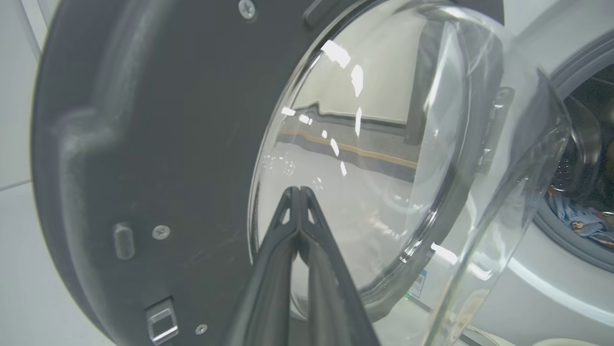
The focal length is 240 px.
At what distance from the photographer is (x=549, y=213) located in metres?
0.377

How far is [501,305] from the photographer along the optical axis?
0.469 meters

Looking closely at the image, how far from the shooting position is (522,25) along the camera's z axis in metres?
0.306

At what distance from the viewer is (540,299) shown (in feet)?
1.336

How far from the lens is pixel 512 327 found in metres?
0.466

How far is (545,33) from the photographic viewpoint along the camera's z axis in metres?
0.303

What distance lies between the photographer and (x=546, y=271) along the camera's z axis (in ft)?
1.307

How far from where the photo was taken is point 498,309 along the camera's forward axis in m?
0.479

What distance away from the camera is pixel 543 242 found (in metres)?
0.393
